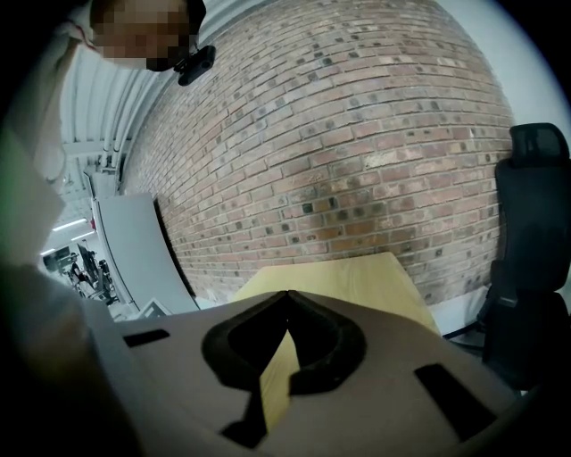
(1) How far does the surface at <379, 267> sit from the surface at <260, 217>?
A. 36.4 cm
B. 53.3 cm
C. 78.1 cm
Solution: B
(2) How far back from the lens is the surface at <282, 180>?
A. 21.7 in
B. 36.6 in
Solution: A
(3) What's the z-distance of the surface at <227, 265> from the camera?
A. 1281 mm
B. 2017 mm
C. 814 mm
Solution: C
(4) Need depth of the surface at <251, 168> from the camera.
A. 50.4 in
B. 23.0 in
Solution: B
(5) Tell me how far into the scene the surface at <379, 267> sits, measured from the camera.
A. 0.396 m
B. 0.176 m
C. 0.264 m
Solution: A
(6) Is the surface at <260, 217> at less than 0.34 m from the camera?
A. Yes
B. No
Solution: B
